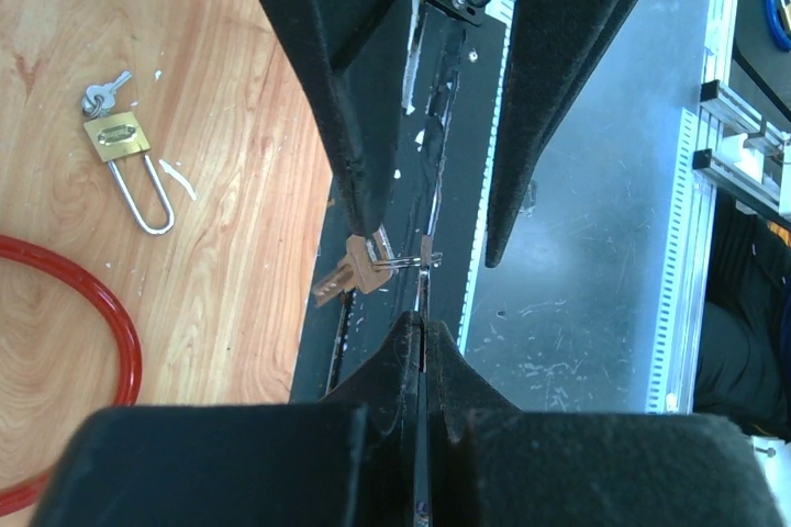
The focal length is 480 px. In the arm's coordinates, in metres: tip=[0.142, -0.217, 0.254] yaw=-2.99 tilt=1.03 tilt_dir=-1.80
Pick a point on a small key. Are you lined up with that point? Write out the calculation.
Small key: pixel (100, 90)
Spot straight below the gripper: (252, 301)
Gap right in the picture ≈ -0.102 m
Gap up in the picture ≈ 0.134 m
Picture right, in the arm's axes = (cos(yaw), sin(yaw)) = (cos(-2.99), sin(-2.99)) = (-0.989, -0.151)
Picture up, in the arm's axes = (-sin(yaw), cos(yaw)) = (0.151, -0.989)
Move = gap right × picture right + gap up × picture up = -0.102 × (-0.989, -0.151) + 0.134 × (0.151, -0.989) = (0.121, -0.117) m
Goal = tip + move = (0.142, -0.217) + (0.121, -0.117) = (0.263, -0.334) m
Distance to move = √(0.121² + (-0.117)²) = 0.168 m
Lined up (within 0.02 m)? 0.168 ≥ 0.02, so no
